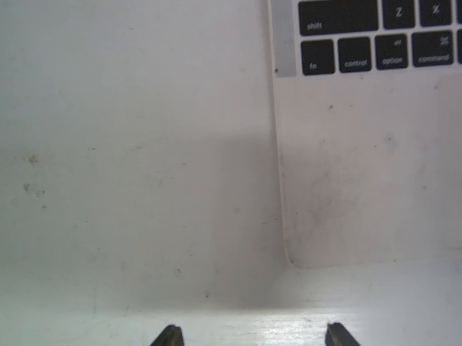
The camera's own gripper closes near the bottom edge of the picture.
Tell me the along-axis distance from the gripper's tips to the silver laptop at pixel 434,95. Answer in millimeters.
roughly 69 millimeters

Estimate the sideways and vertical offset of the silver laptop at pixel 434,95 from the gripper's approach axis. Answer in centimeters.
9.2 centimeters right, then 7.9 centimeters up

